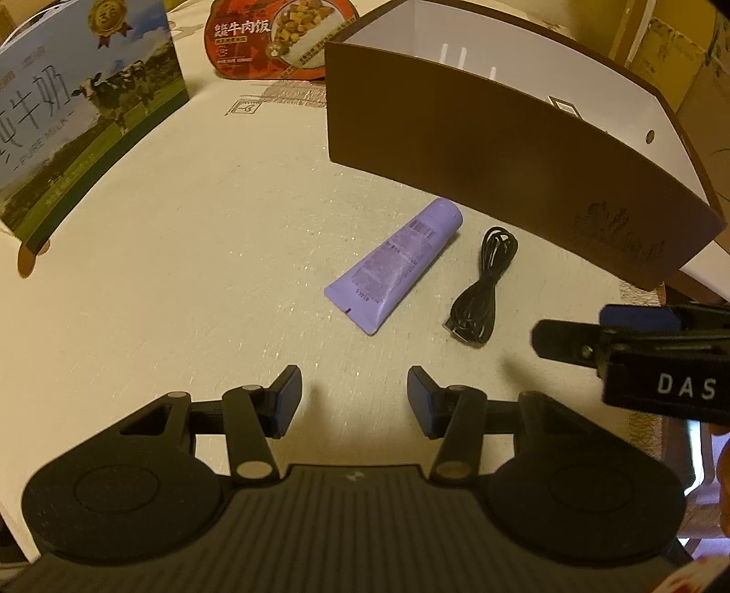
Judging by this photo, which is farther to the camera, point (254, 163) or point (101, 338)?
point (254, 163)

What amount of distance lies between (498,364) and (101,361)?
0.950 feet

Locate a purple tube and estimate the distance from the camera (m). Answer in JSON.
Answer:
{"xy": [397, 269], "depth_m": 0.225}

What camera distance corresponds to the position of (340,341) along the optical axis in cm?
21.9

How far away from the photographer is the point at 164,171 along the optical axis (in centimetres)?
28.9

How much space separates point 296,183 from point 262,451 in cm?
25.0

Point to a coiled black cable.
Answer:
[483, 292]

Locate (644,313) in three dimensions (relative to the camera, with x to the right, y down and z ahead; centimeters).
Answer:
(15.4, 1.2, 13.1)

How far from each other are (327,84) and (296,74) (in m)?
0.193

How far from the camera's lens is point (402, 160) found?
0.261m

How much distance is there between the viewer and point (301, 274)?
24.0cm

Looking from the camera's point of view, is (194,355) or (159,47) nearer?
(194,355)

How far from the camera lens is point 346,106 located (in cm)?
23.2

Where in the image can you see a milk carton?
(68,114)

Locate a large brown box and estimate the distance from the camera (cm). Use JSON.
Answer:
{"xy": [502, 159], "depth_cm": 21.7}

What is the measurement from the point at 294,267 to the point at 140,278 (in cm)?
12.9

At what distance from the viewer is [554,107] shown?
0.162m

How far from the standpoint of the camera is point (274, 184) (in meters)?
0.280

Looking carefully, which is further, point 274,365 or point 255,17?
point 255,17

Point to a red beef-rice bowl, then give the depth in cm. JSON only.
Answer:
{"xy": [269, 36], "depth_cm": 32.6}

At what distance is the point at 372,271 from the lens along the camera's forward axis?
8.93 inches

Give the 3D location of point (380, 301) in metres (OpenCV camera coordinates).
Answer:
(0.017, 0.007, 0.220)
